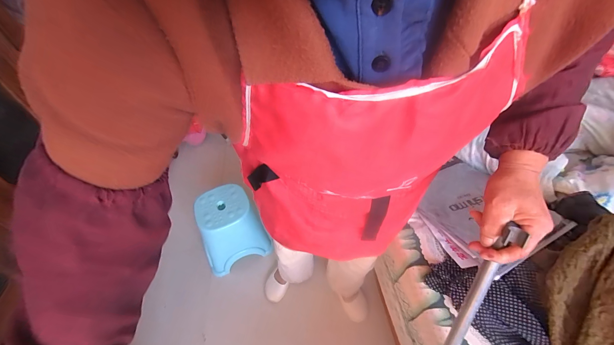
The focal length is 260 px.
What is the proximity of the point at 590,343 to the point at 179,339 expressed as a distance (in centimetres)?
113.8

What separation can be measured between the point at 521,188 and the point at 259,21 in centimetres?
35.0

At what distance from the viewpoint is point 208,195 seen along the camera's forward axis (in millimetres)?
1160

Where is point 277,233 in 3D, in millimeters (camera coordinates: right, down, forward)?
(-73, 155, 663)

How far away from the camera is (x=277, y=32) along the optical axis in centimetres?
15.2

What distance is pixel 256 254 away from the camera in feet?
3.94

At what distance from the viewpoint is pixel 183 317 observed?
1025 millimetres

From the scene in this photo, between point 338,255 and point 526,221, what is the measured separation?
1.236 ft

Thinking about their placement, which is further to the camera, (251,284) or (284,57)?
(251,284)

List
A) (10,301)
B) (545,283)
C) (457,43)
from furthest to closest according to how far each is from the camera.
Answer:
(10,301) > (545,283) > (457,43)

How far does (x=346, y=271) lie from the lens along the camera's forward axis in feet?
2.89

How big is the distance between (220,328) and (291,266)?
18.79 inches

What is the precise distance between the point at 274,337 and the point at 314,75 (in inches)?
45.76

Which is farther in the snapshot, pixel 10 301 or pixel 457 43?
pixel 10 301

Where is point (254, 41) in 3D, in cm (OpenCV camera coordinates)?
(-3.2, -8.1, 16.3)

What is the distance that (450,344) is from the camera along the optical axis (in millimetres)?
399

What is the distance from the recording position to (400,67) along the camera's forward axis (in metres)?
0.17

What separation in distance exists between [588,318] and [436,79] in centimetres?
58.8

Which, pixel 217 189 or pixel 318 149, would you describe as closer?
pixel 318 149

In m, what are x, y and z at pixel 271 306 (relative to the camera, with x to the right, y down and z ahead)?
(-0.150, 0.577, 1.133)

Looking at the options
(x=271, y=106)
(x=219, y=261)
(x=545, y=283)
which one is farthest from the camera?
(x=219, y=261)

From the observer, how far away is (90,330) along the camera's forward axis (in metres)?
0.28

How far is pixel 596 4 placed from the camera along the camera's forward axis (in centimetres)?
17.3
